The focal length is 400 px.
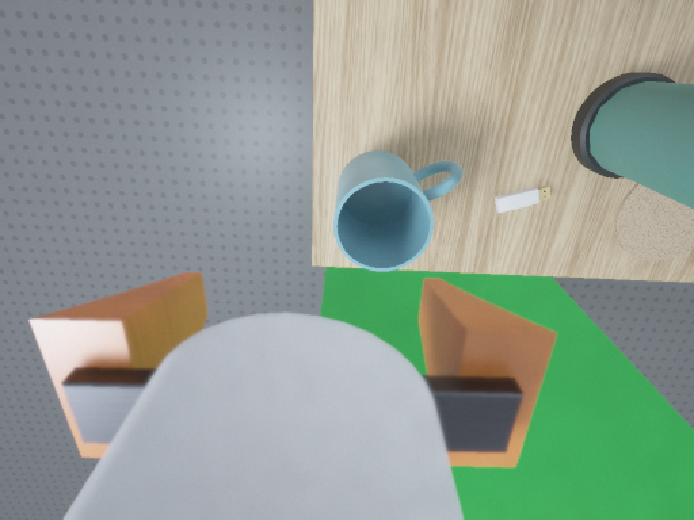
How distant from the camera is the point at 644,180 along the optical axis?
305 mm

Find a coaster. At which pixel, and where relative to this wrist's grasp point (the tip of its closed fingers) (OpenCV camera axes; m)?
(654, 225), offset (0.325, -0.048, 0.274)

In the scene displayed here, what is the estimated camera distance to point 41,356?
1.309 metres

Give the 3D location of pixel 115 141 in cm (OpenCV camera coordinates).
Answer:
(-57.5, -29.5, 100.4)

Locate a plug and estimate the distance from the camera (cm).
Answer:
[521, 198], 39.5 cm

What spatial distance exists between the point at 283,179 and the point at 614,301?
3.358ft

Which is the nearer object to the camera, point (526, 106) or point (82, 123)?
point (526, 106)

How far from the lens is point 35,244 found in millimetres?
1131

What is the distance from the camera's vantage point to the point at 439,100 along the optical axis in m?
0.365

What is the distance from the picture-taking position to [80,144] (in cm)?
100.7

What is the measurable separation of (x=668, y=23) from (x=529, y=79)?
0.380 ft

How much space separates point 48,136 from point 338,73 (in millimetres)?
986

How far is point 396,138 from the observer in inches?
14.96

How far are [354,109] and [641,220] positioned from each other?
0.311 m

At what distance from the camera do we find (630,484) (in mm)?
548

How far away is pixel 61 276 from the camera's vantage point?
117.6 cm

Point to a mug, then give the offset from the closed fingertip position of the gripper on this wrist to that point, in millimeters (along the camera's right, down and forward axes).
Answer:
(386, 209), offset (52, -64, 269)

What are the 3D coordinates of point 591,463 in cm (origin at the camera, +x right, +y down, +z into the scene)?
(34.8, 29.0, 57.4)

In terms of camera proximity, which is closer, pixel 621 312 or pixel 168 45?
pixel 168 45

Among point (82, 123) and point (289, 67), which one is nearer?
point (289, 67)
